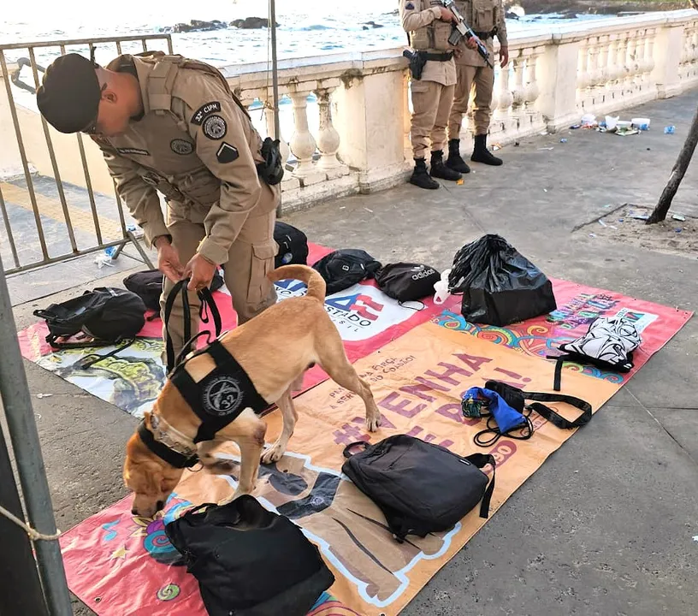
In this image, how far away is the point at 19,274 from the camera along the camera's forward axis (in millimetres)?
5535

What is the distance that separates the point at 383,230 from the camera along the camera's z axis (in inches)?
252

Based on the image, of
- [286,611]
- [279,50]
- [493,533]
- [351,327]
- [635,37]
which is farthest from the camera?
[635,37]

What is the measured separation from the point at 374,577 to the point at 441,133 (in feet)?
20.7

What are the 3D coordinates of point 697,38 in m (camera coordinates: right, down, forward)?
(7.36, -5.68, 13.46)

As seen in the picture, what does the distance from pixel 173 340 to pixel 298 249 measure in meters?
2.14

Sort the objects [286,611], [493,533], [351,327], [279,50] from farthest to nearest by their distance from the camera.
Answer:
[279,50]
[351,327]
[493,533]
[286,611]

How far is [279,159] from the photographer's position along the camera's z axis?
10.7ft

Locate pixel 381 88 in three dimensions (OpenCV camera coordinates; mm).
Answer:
(380, -2530, 7348)

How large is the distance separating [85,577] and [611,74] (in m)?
11.7

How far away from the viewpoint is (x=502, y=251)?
15.1 feet

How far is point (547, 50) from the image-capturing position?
9727mm

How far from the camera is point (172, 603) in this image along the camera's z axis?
238 cm

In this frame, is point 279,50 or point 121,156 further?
point 279,50

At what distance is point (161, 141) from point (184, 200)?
0.41 metres

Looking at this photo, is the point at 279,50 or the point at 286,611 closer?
the point at 286,611

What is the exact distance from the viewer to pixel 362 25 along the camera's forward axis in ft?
48.9

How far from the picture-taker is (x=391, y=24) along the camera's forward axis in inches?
444

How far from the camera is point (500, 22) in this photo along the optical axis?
777cm

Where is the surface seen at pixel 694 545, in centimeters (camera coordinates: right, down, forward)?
(138, 95, 255)

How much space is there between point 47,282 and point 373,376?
10.3 ft

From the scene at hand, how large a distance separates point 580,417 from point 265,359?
1729 mm

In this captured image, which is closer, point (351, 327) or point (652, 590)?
point (652, 590)
